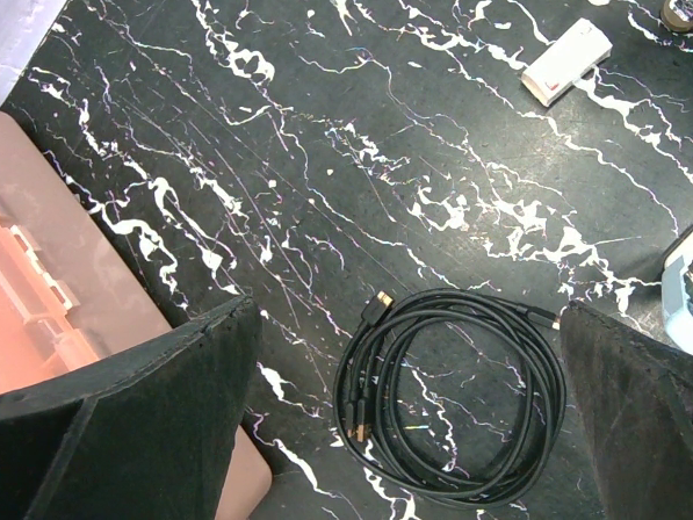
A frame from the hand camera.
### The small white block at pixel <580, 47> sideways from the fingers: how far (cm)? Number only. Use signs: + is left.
-11.1

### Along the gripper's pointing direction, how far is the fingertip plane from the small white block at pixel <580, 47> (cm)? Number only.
23.2

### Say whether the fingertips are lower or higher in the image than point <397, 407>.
higher

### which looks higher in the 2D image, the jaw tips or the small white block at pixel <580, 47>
the small white block at pixel <580, 47>

